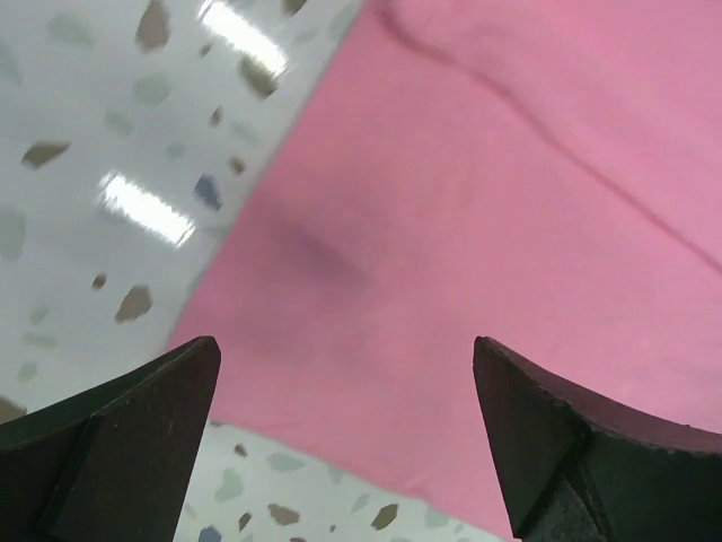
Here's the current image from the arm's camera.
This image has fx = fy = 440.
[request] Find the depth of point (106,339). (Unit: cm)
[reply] Estimated at 20.4 centimeters.
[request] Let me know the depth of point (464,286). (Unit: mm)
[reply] Depth: 233 millimeters.
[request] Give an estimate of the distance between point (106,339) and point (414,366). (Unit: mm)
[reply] Best guess: 153 millimeters.
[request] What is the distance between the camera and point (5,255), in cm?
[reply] That's 18.6 centimeters.
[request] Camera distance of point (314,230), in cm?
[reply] Roughly 21.0 centimeters.
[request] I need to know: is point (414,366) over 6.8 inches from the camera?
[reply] Yes
